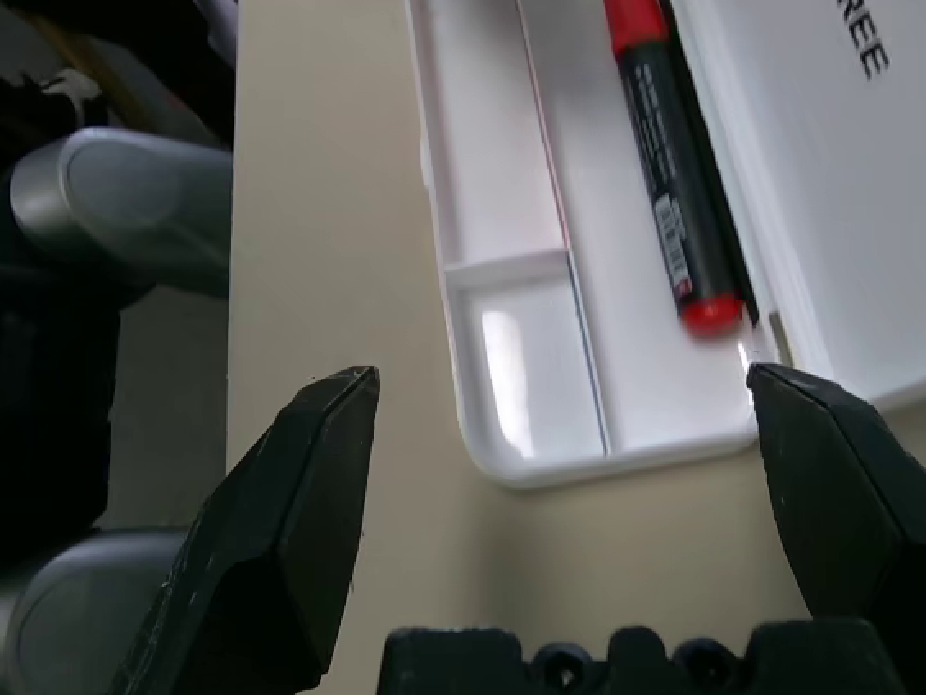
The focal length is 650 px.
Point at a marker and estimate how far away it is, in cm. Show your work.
Pixel: (708, 302)
Edges: (643, 160), (695, 146)
Apparent size = √((695 - 643)² + (160 - 146)²) = 54 px
Real size ≈ 1.5 cm
Distance = focal length × real size / apparent size = 650 × 1.5 / 54 = 18.1 cm
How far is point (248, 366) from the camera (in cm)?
19.7
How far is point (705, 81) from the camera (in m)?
0.20
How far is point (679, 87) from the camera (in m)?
0.20
